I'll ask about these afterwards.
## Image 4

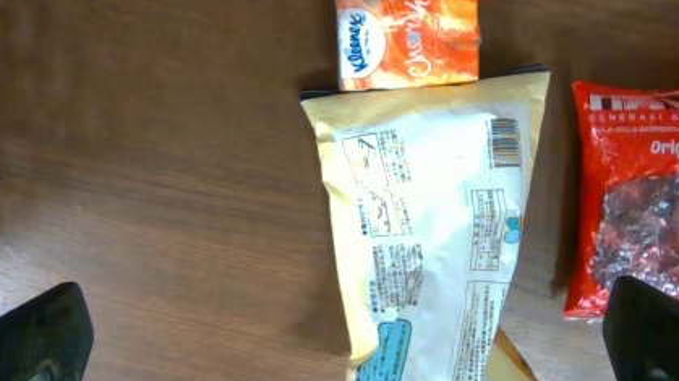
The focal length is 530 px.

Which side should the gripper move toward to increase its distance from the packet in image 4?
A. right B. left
B

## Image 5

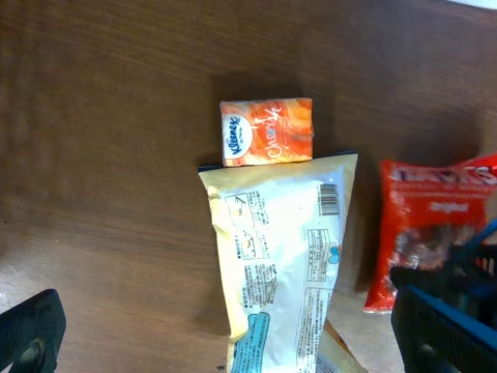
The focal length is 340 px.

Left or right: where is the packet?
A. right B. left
A

